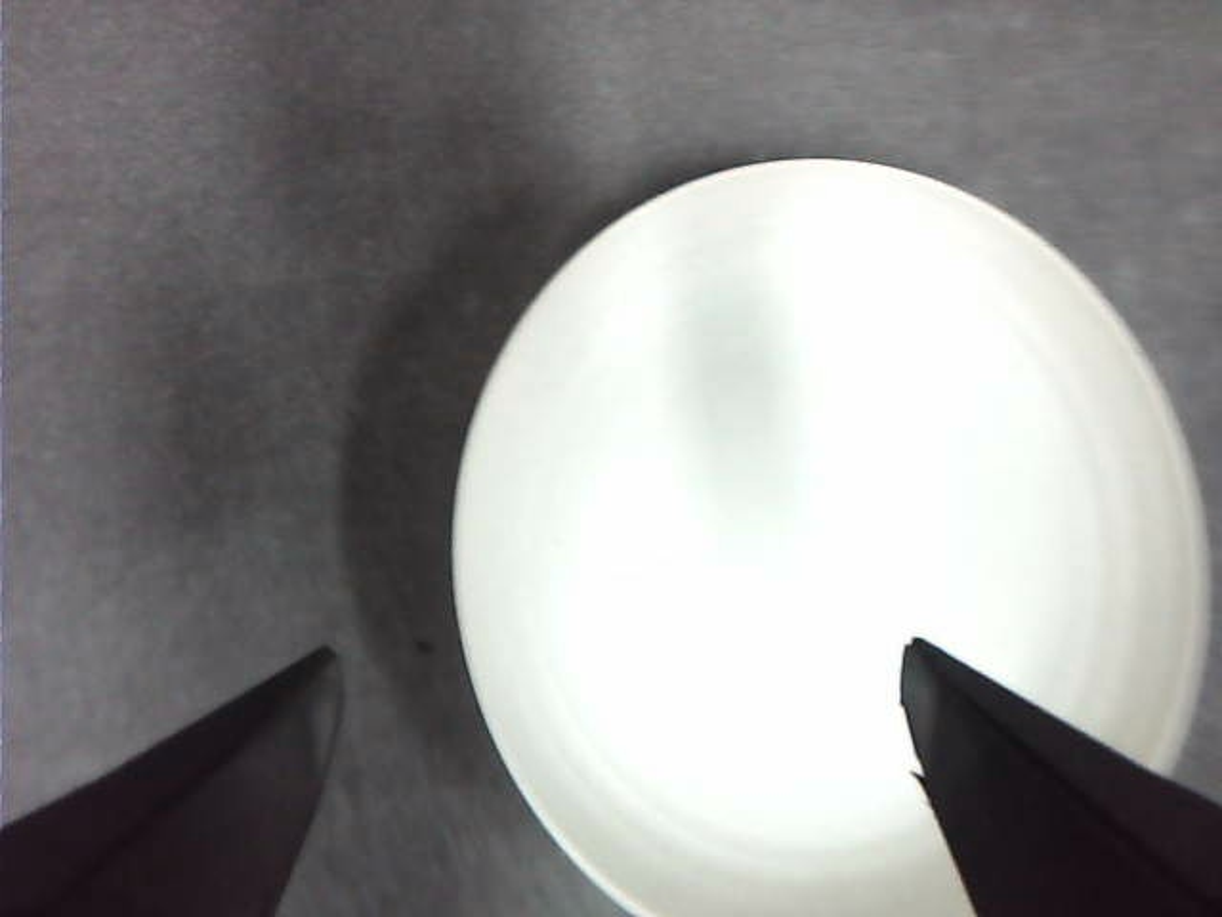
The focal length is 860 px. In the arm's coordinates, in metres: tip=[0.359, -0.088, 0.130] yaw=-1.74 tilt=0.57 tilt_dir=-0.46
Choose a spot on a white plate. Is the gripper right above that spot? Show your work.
White plate: at (821, 537)
Where the gripper would land: (558, 646)
Error right in the image ≈ 0.075 m
Error up in the image ≈ 0.029 m
Image right, in the arm's axes = (cos(yaw), sin(yaw)) = (cos(-1.74), sin(-1.74)) = (-0.168, -0.986)
Image up, in the arm's axes = (-sin(yaw), cos(yaw)) = (0.986, -0.168)
Move = error right · image right + error up · image up = 0.075 · (-0.168, -0.986) + 0.029 · (0.986, -0.168) = (0.016, -0.079) m
Goal = tip + move = (0.359, -0.088) + (0.016, -0.079) = (0.375, -0.167) m
Length of the move = √(0.016² + (-0.079)²) = 0.081 m
Lined up (within 0.02 m)? 0.081 ≥ 0.02, so no
